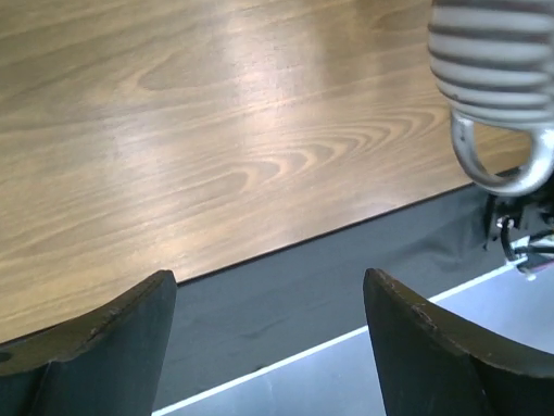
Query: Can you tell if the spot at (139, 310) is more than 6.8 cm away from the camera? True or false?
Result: True.
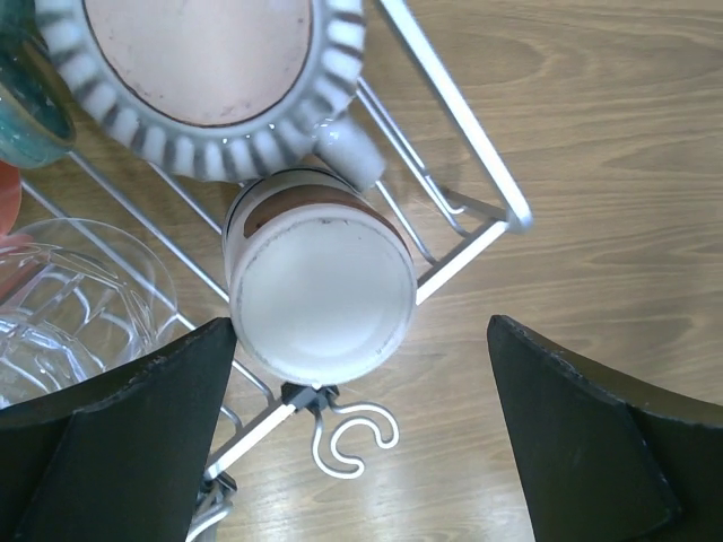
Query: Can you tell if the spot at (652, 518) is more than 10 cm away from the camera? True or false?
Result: False.
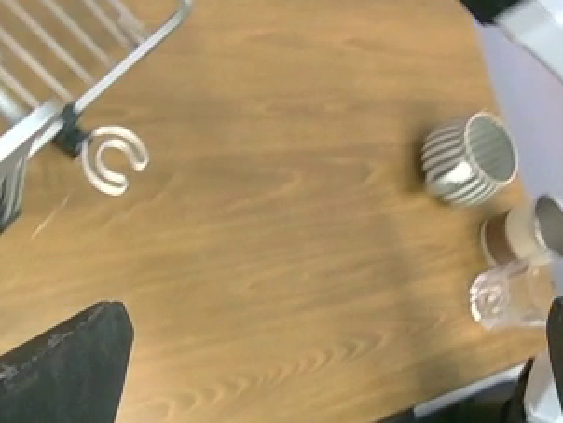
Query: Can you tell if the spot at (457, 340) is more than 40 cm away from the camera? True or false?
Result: True.
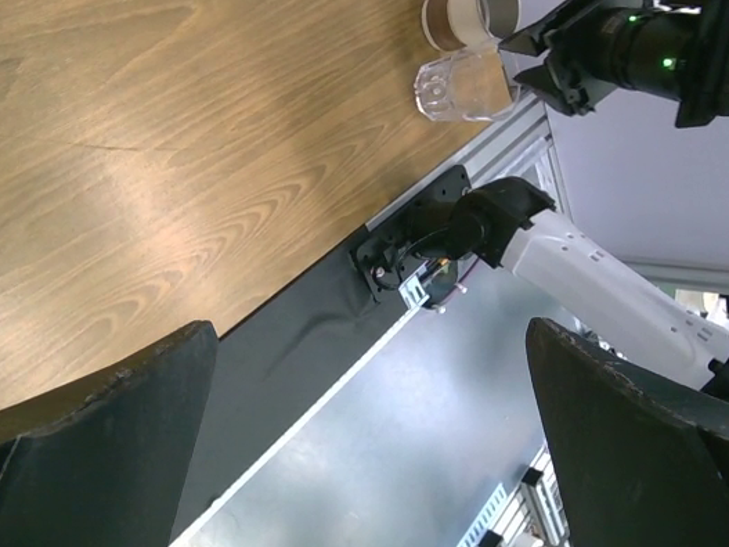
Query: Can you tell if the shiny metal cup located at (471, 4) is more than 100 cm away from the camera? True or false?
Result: False.
